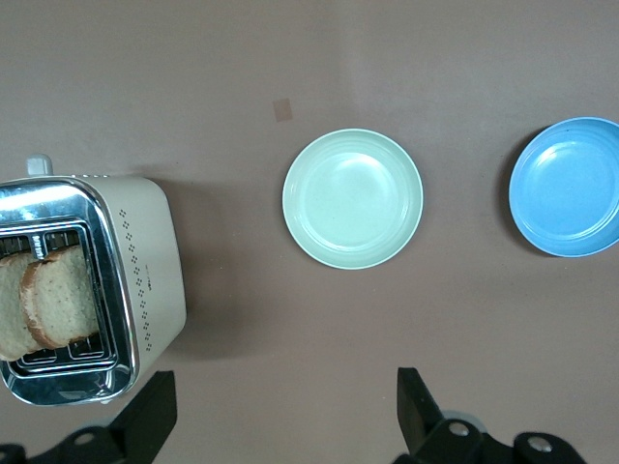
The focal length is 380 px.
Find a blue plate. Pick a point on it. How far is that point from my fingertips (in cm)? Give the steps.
Where the fingertips would meet: at (289, 377), depth ≈ 16.4 cm
Blue plate: at (568, 187), depth ≈ 54.1 cm
Forward = object depth − fingertip depth = 54.1 − 16.4 = 37.7 cm
Right of the fingertips ≈ 38.3 cm
Down from the fingertips ≈ -13.4 cm
Straight-line distance = √(forward² + right² + down²) = √(37.7² + 38.3² + (-13.4)²) = 55.4 cm
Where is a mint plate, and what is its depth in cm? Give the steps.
Pixel: (352, 199)
Edge pixels: (281, 199), (423, 199)
Size in the image = 423 − 281 = 142 px
Actual size ≈ 20.1 cm
Depth = focal length × actual size ÷ size in the image = 380 × 20.1 ÷ 142 = 53.8 cm
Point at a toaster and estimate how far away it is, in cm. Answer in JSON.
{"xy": [146, 271], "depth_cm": 44.1}
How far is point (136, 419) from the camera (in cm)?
11.6
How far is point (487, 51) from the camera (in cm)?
52.5
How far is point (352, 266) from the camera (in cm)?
55.4
